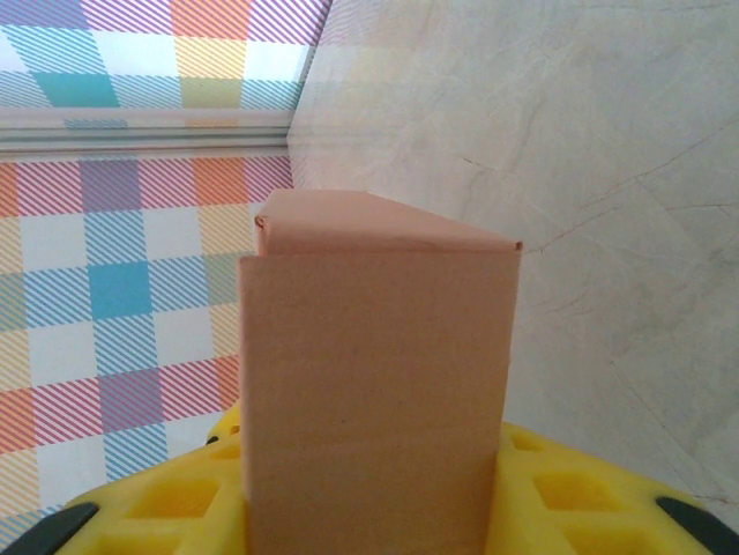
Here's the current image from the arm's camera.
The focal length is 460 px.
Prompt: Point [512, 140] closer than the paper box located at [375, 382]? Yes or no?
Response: No.

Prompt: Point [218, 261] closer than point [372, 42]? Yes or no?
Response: No.

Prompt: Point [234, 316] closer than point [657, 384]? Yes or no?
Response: No.

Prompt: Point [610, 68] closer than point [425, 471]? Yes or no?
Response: No.

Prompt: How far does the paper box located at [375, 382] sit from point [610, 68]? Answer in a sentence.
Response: I get 176 millimeters.

